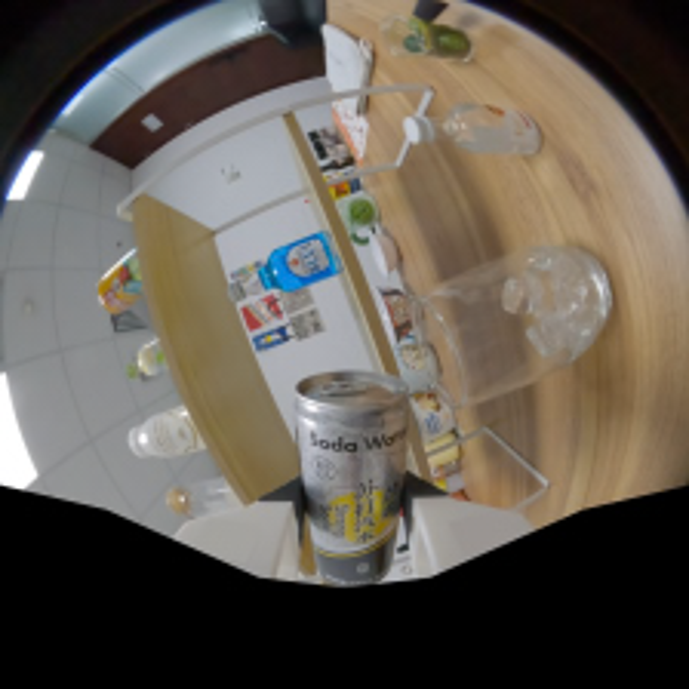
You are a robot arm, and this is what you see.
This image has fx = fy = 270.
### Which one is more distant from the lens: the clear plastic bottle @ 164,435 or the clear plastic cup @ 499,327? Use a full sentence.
When the clear plastic bottle @ 164,435 and the clear plastic cup @ 499,327 are compared by camera distance, the farther is the clear plastic bottle.

